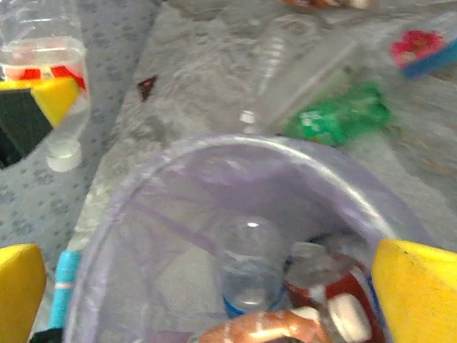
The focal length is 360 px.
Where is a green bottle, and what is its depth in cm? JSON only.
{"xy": [330, 123], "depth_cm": 44.3}
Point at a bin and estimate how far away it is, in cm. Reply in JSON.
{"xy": [145, 285], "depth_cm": 30.3}
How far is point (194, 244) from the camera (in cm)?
33.7
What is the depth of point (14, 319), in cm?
8.1
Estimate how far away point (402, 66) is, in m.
0.42
